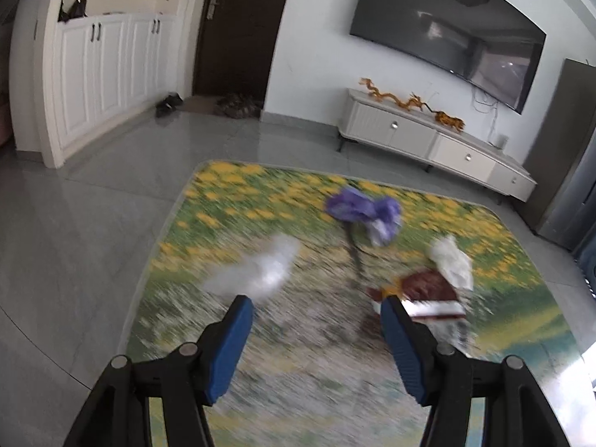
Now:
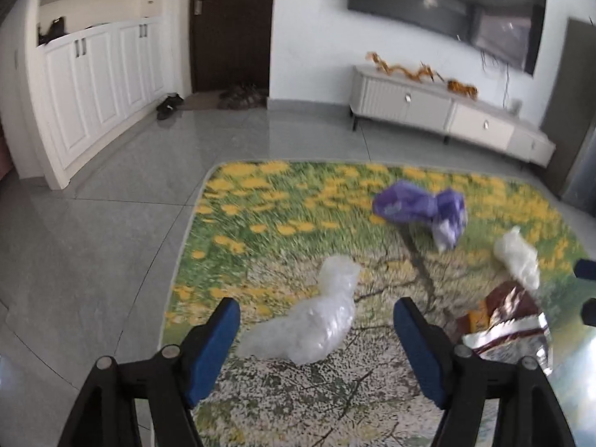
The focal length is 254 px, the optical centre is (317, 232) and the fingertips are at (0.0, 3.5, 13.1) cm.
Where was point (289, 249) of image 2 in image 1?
[251, 228]
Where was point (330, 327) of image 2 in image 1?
[267, 276]
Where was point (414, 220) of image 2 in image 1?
[356, 219]
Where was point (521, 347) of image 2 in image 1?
[439, 327]
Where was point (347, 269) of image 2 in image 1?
[289, 241]
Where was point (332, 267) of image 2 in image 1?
[279, 239]
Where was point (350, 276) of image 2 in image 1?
[291, 247]
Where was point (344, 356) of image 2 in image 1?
[278, 306]
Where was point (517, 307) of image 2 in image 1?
[432, 292]
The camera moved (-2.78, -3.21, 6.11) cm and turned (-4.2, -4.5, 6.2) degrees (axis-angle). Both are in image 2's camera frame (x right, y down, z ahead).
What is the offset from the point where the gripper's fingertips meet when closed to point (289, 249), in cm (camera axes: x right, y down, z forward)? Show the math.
In image 1: (251, 228)
Lens distortion: small
Corrected for the turn = (251, 228) rotated by (4.2, 4.5, -6.2) degrees = (271, 216)
Shift in y = 216 - 249 = -33 px
Pixels from centre = 216 - 232 = -16 px
Depth = (focal length × move down - pixels from centre × move ahead) / shift = (254 × (-3.21) - (-16) × 6.11) / (-33) = (-815.34 - (-97.76)) / (-33) = -717.58 / (-33) = 21.7 cm
Right of the camera = (x - centre x) × depth / focal length = (289 - 317) × 21.7 / 254 = -2.4 cm
Down from the camera = (y - centre y) × depth / focal length = (249 - 232) × 21.7 / 254 = 1.5 cm
Offset = (right, down, depth) - fingertips = (-2.4, 1.5, 21.7) - (0.0, 3.5, 13.1) = (-2.4, -2.0, 8.6) cm
Between the fingers? no
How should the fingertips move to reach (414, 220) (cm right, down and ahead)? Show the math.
In image 1: (356, 219)
Lens distortion: too large to triangulate
Depth by eye ≈ 22.8 cm
Right of the camera ≈ 9.2 cm
Down from the camera ≈ -1.2 cm
Offset = (right, down, depth) - fingertips = (9.2, -1.2, 22.8) - (0.0, 3.5, 13.1) = (9.2, -4.7, 9.7) cm
Between the fingers? no
